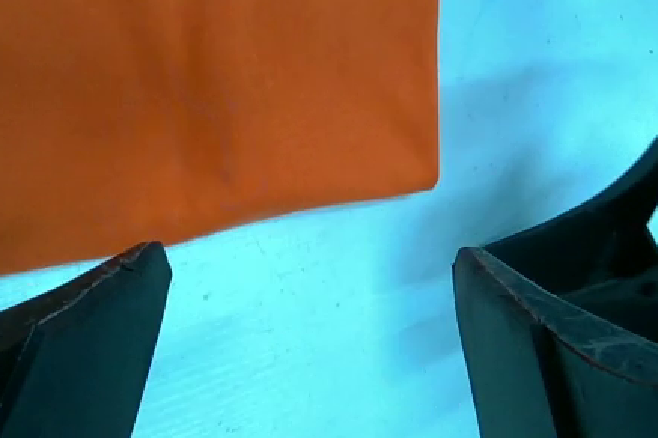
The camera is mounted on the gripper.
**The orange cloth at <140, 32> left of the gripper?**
yes

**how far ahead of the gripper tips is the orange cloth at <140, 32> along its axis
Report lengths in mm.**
85 mm

